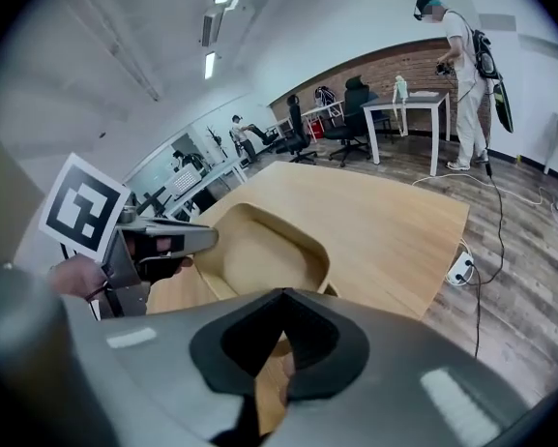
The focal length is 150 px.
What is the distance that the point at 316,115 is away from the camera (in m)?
2.773

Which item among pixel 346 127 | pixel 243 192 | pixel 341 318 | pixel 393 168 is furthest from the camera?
pixel 346 127

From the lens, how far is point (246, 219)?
0.206 metres

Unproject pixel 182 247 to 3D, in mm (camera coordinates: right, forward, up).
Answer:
(-105, 142, -26)

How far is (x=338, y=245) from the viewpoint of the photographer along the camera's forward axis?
0.231 metres

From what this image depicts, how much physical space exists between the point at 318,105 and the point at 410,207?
3.213m

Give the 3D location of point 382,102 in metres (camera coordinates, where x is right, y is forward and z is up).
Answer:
(0.977, 0.926, 1.147)

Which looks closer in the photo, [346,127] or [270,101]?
[346,127]

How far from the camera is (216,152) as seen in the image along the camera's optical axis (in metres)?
4.084

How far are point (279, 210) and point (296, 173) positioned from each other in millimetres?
195

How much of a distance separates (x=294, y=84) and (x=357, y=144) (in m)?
2.359

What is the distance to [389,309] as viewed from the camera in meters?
0.133

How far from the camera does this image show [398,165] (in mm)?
1292

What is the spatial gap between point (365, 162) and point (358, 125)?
0.480 metres

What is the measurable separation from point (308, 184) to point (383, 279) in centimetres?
31.9

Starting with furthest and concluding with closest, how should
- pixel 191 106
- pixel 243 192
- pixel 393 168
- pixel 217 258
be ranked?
pixel 191 106
pixel 393 168
pixel 243 192
pixel 217 258

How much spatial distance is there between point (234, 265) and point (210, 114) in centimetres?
510.9

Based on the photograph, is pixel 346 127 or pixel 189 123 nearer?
pixel 346 127

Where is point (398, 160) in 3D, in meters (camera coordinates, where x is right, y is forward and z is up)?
(1.455, 1.352, 0.758)

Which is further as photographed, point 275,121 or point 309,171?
point 275,121

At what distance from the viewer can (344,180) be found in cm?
34.5

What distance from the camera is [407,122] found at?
1.490 metres

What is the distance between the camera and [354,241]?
0.723ft
